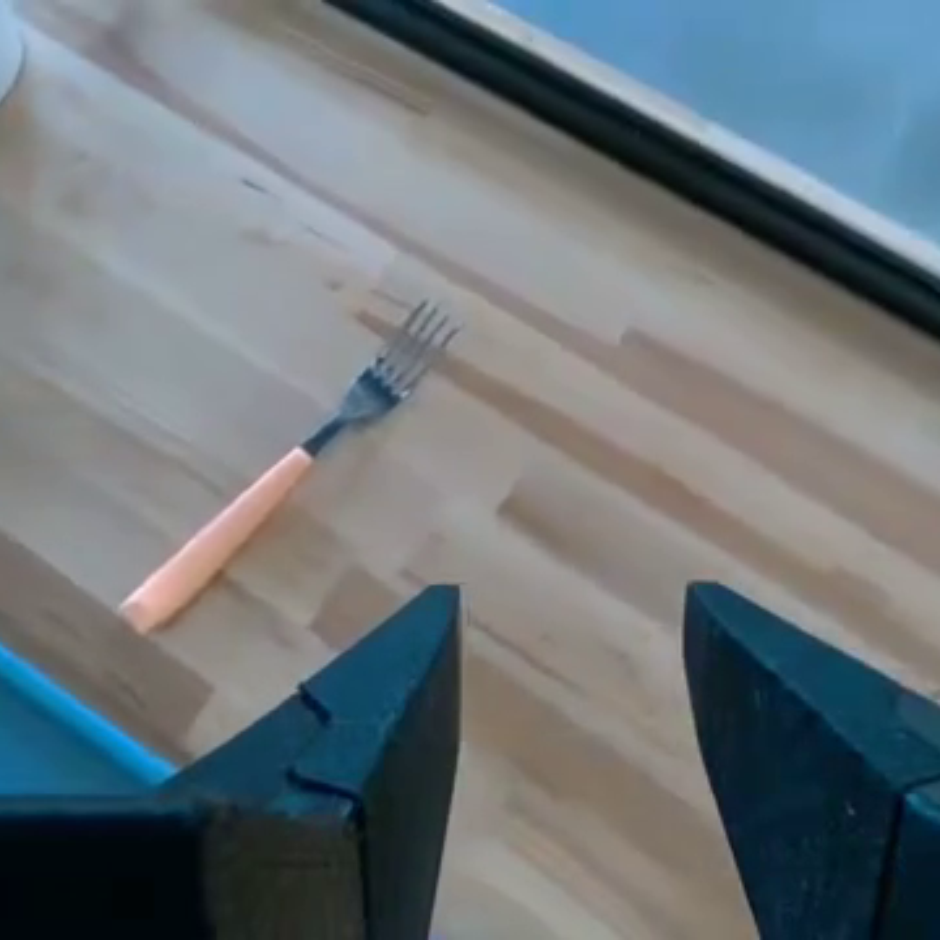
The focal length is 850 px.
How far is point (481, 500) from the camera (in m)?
0.401
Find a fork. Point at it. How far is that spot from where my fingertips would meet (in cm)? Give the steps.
Where the fingertips would meet: pixel (586, 615), depth ≈ 10.9 cm
Fork: pixel (403, 361), depth ≈ 41.5 cm
Forward = object depth - fingertip depth = 41.5 - 10.9 = 30.6 cm
Right of the fingertips ≈ -6.0 cm
Down from the fingertips ≈ -7.2 cm
Total distance = sqrt(forward^2 + right^2 + down^2) = sqrt(30.6^2 + (-6.0)^2 + (-7.2)^2) = 32.0 cm
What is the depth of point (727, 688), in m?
0.091
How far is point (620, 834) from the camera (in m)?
0.370
